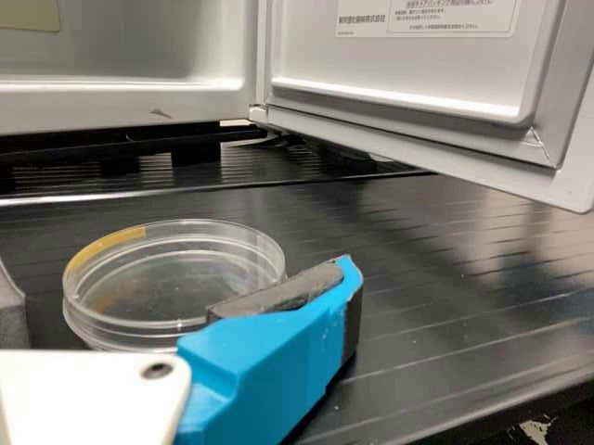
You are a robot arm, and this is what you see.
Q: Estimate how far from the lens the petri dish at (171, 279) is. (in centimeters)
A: Around 21.4cm.
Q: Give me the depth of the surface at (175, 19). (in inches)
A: Looks like 21.5in.
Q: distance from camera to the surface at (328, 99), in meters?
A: It's roughly 0.391m from the lens.
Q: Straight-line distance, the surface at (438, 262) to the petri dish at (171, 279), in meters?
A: Roughly 0.155m.
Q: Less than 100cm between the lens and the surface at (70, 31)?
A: Yes.
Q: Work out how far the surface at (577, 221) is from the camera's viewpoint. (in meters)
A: 0.327m from the camera.
